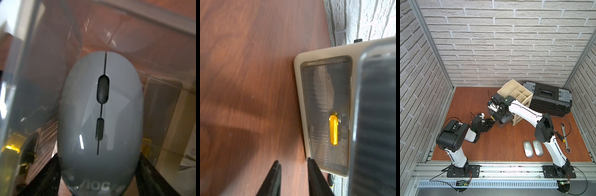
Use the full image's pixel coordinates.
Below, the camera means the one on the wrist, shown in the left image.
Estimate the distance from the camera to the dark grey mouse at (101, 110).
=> 7.1 cm
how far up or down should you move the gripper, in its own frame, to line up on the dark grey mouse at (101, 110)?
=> 4.9 cm up
